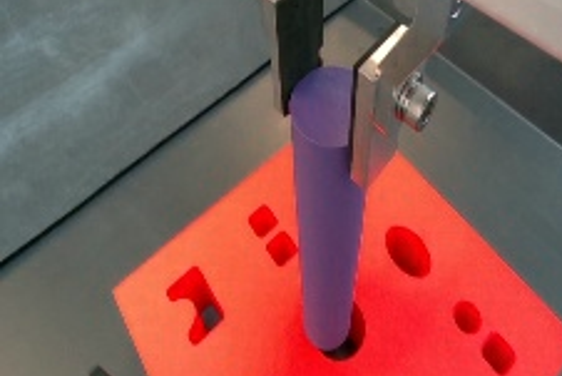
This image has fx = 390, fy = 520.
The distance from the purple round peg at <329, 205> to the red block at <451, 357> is 6 in.
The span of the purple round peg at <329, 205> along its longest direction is 5 in.
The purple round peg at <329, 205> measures 1 in across.
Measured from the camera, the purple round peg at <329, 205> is 6 in away.
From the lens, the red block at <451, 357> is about 10 in away.
